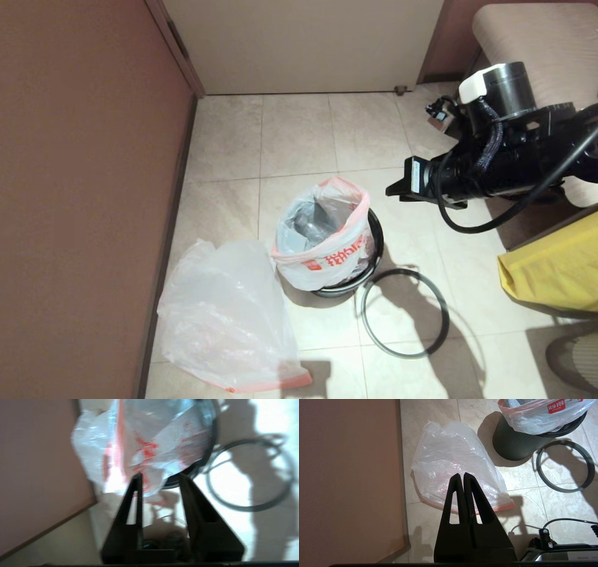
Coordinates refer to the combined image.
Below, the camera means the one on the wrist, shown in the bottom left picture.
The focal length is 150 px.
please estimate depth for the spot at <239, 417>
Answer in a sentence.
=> Its depth is about 46.4 cm.
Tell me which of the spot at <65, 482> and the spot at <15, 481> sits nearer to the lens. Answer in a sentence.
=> The nearer one is the spot at <15, 481>.
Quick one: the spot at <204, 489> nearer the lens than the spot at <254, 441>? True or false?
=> false
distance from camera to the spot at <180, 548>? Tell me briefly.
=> Approximately 65.6 cm.
